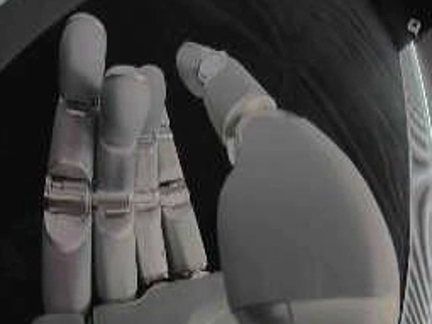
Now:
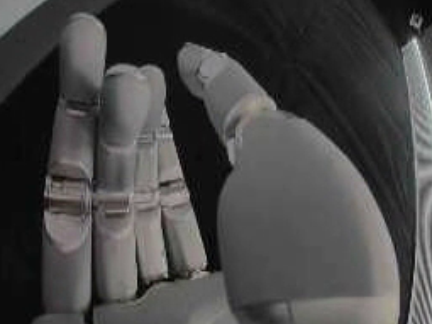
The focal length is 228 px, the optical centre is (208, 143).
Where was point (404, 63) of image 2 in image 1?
[401, 67]
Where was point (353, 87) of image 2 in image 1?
[350, 88]
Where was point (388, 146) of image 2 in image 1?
[384, 149]
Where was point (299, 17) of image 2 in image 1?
[296, 17]
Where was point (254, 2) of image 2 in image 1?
[253, 0]
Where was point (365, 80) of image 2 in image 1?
[362, 82]
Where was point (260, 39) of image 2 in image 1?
[257, 37]
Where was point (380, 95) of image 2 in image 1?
[377, 98]
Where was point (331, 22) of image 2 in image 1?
[329, 23]
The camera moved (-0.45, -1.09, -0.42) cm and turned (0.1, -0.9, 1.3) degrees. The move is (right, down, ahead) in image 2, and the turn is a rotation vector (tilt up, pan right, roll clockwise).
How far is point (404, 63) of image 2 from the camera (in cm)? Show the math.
Same point in image 1: (401, 67)
Lens distortion: too large to triangulate
Depth by eye ≈ 211.2 cm
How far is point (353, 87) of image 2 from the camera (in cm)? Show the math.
Same point in image 1: (350, 88)
Lens distortion: too large to triangulate
Depth by eye ≈ 117.7 cm
